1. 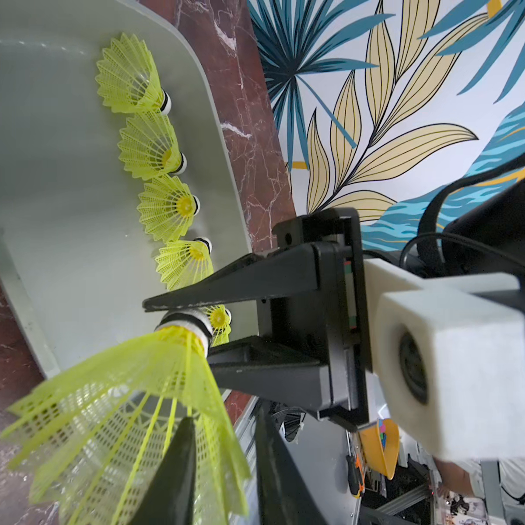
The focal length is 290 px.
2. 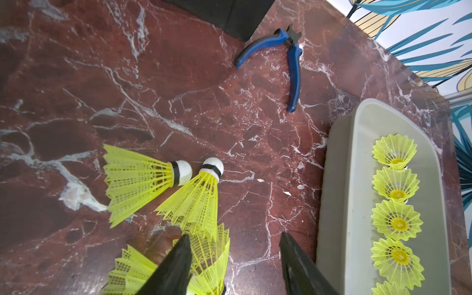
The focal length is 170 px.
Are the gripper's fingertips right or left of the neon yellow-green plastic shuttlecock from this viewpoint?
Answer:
left
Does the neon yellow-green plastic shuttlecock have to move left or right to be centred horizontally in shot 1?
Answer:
right
